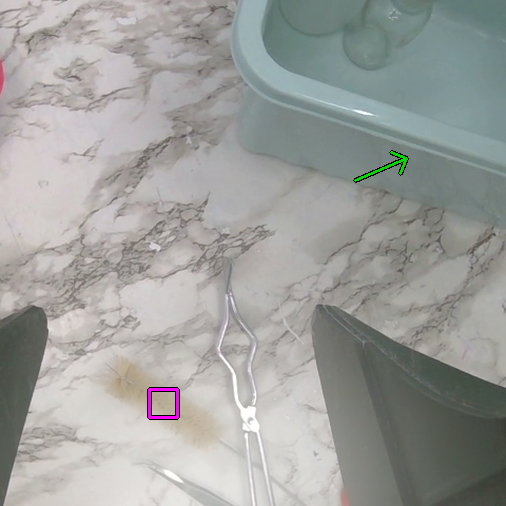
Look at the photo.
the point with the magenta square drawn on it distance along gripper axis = 4.2 centimeters
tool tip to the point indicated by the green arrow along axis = 12.5 centimeters
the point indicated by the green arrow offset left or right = 12.2 centimeters to the right
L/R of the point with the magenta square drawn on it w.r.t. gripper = left
